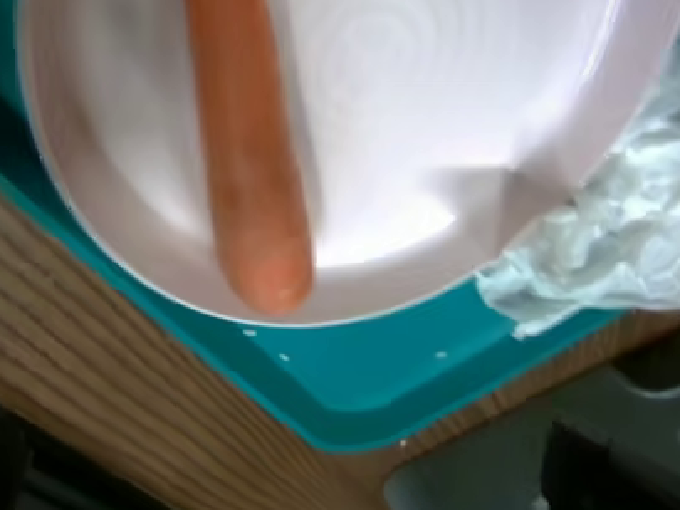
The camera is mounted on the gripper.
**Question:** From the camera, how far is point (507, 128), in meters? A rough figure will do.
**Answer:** Approximately 0.20 meters

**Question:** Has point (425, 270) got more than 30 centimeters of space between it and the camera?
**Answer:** Nope

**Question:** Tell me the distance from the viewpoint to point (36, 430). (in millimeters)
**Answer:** Approximately 220 millimeters

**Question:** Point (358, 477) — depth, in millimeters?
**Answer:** Approximately 359 millimeters

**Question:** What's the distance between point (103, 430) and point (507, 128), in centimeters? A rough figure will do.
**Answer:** Approximately 21 centimeters

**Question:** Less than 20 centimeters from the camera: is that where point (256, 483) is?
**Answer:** Nope

